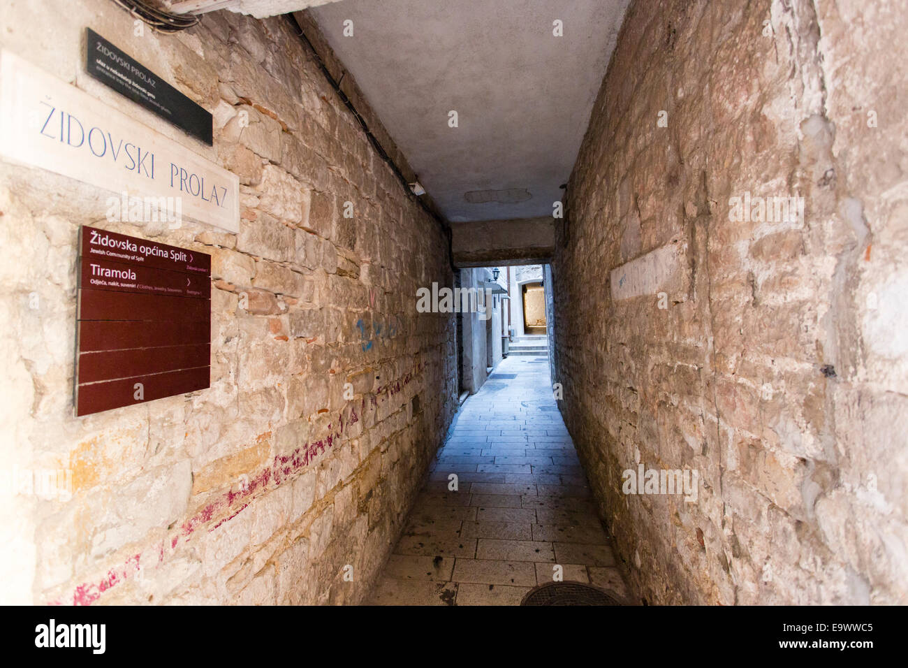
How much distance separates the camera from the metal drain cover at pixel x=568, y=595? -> About 2.667 m from the camera.
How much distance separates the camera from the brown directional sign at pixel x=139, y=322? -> About 1.421 m from the camera.
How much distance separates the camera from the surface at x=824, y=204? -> About 1.293 m from the camera.
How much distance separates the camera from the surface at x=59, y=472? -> About 1.253 m from the camera.
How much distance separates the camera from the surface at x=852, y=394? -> About 1.242 m from the camera.
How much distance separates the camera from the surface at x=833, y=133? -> About 1.266 m from the camera.
